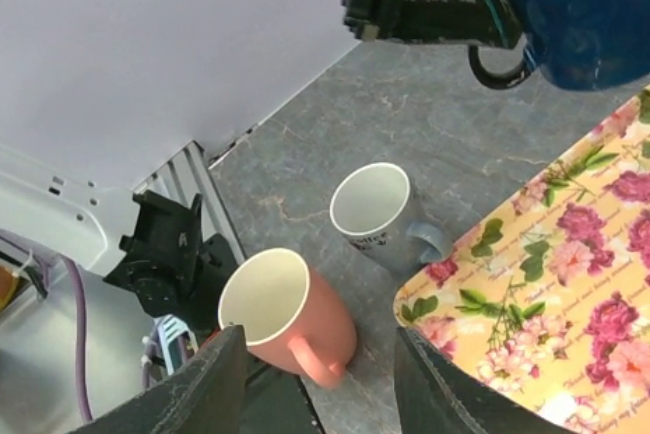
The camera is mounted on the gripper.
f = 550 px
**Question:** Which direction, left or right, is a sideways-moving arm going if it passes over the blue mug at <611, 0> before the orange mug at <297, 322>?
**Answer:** left

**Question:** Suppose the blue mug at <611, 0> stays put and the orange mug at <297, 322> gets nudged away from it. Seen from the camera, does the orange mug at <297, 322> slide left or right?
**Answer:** left

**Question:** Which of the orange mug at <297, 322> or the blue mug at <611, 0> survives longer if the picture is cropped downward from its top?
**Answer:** the orange mug

